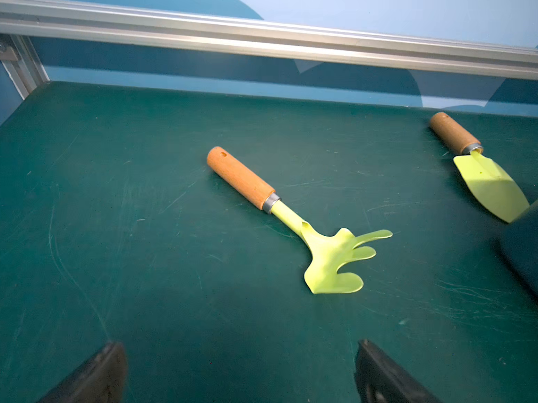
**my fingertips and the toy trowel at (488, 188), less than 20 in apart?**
Yes.

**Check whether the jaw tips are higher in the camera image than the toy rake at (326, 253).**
No.

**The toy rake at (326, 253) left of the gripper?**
No.

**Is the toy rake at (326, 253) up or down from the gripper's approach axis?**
Down.

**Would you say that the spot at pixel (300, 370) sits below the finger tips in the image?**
Yes.

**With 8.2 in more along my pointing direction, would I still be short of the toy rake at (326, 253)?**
No.

